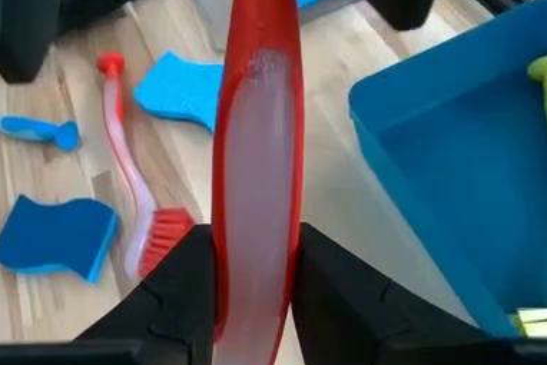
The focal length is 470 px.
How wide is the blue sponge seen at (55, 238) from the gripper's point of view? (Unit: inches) 2.3 inches
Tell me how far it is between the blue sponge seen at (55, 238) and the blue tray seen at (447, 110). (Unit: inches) 13.9 inches
